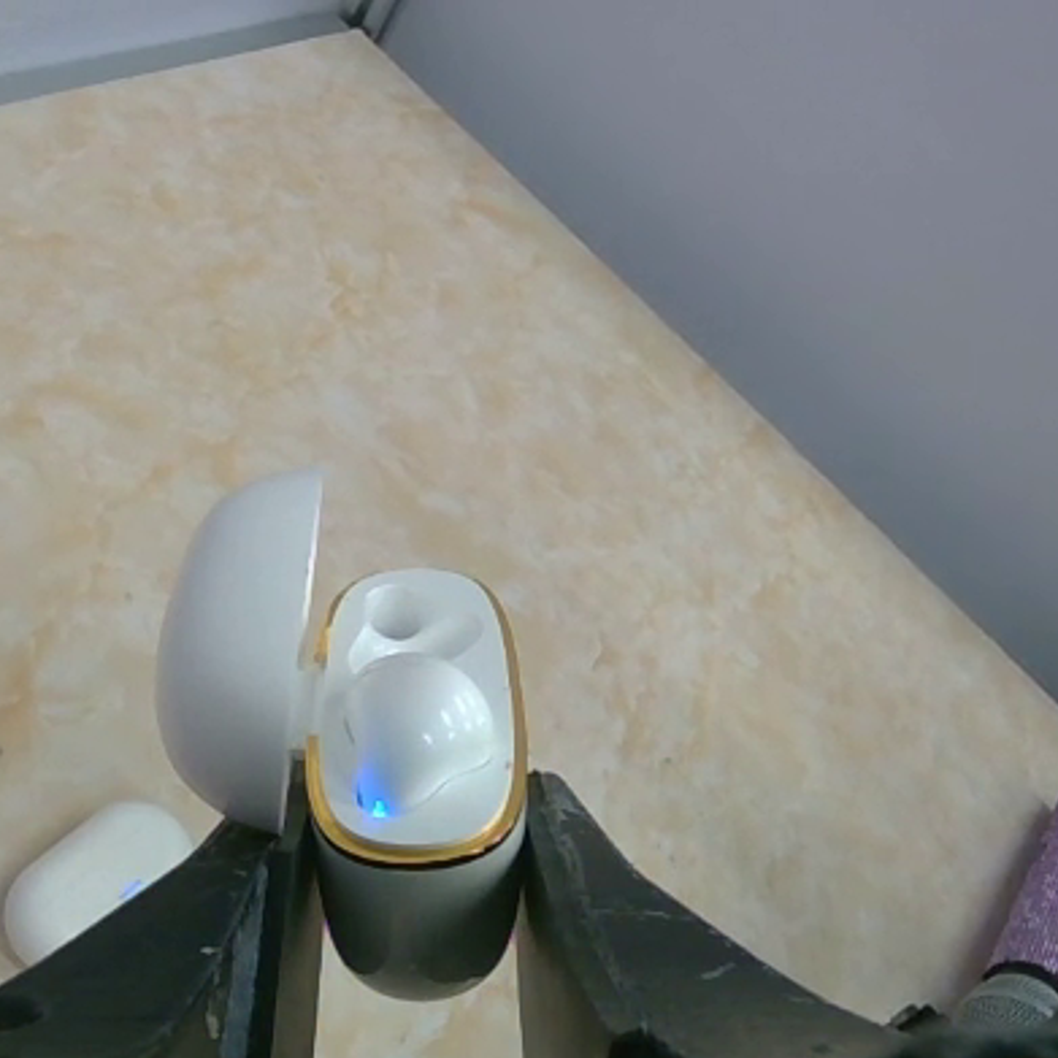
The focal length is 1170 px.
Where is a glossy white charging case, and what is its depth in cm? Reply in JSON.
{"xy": [382, 702], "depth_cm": 11.6}
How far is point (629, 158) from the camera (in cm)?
80.3
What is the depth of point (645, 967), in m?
0.084
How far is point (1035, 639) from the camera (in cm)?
82.3
